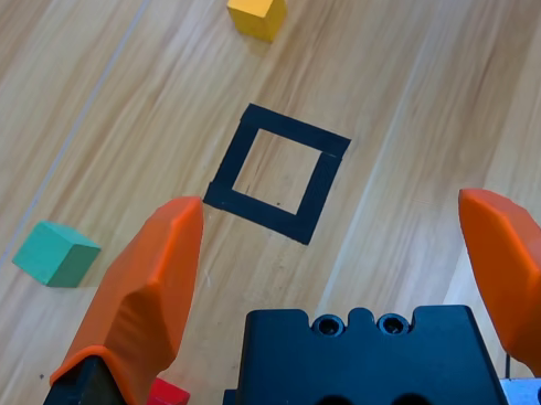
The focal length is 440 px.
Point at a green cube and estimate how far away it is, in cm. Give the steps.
Position in the image: (56, 255)
Opposite edges: (28, 237), (84, 273)
Apparent size = sqrt((84 - 28)^2 + (273 - 237)^2) = 67 px
Actual size ≈ 5.5 cm
Distance from the camera = focal length * actual size / apparent size = 440 * 5.5 / 67 = 36.1 cm
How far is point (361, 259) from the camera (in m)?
0.362
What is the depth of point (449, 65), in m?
0.398
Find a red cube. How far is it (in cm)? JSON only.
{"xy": [167, 402], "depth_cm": 32.0}
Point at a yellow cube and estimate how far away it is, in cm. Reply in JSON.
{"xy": [257, 3], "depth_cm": 38.8}
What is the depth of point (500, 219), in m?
0.112
